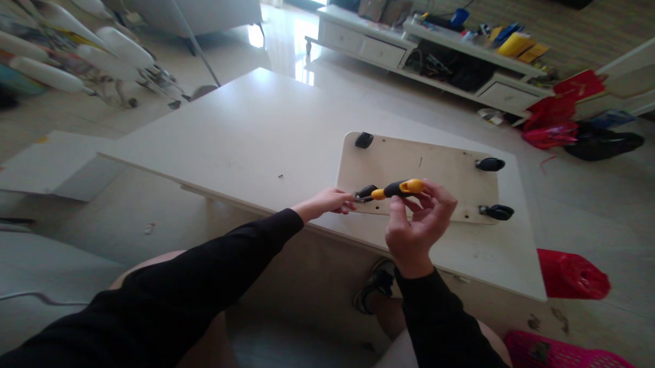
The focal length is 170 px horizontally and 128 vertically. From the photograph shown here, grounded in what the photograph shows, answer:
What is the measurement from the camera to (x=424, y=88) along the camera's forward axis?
1596 millimetres

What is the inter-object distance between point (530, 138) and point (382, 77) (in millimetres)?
1581

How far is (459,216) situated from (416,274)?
1.116 feet

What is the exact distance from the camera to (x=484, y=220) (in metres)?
0.439

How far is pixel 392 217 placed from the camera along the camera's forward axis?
212 mm

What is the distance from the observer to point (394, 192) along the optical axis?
0.766 ft

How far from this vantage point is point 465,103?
1636mm

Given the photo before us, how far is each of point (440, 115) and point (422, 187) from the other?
1.541 m

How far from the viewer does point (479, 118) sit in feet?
5.178

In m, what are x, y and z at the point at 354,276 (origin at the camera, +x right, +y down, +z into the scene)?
(0.126, 0.575, 0.753)

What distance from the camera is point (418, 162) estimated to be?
0.455 metres

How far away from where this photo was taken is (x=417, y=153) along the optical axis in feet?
1.522

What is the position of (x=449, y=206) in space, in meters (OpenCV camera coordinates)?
(0.132, 0.032, 0.173)

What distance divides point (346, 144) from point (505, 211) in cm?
46.1

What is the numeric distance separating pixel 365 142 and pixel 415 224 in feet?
0.935

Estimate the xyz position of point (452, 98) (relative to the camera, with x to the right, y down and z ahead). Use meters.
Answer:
(1.204, -1.087, 1.597)

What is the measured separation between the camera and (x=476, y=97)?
4.835 feet
